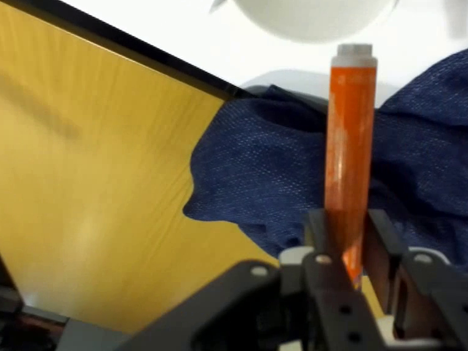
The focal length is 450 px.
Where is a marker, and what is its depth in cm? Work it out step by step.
Pixel: (351, 139)
Edge pixels: (324, 163), (370, 166)
Size in pixels = sqrt((370 - 324)^2 + (166 - 163)^2) = 46 px
True size: about 1.6 cm
Distance from the camera = focal length * true size / size in pixels = 450 * 1.6 / 46 = 15.7 cm
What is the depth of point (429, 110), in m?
0.389
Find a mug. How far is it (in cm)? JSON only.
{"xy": [315, 1], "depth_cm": 26.1}
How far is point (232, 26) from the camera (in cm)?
37.8
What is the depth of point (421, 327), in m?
0.110
